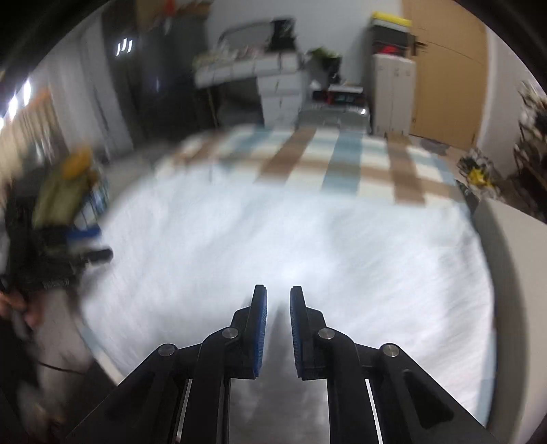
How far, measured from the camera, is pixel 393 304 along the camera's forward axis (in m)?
0.17

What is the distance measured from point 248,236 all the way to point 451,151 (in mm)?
2067

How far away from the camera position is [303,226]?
0.26m

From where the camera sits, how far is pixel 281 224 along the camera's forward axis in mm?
268

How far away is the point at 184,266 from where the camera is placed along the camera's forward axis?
23.4 cm

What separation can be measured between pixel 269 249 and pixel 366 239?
115 mm

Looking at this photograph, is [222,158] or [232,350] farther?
[222,158]

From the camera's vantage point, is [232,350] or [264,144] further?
[264,144]

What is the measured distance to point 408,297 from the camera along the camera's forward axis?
17.6 centimetres

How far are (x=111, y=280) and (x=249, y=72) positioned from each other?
1656mm

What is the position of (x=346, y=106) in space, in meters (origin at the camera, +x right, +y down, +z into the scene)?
(0.418, -0.806, 1.082)

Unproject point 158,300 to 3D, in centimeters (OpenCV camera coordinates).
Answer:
(-13.6, 7.2, 20.1)

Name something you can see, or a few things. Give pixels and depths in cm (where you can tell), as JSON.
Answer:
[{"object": "garment", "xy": [274, 239], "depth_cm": 25.3}, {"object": "plaid sheet", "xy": [342, 161], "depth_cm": 38.9}, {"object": "white cabinet", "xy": [393, 92], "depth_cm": 100.3}, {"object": "wooden door", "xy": [444, 68]}, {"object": "pale panel", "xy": [513, 256]}]

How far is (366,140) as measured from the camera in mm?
465

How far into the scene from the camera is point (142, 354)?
0.15 meters

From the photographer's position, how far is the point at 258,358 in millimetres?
73

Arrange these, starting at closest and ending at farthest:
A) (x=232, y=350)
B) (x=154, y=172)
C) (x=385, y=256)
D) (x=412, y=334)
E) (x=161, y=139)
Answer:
(x=232, y=350) → (x=412, y=334) → (x=385, y=256) → (x=154, y=172) → (x=161, y=139)

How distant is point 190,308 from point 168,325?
0.03 m
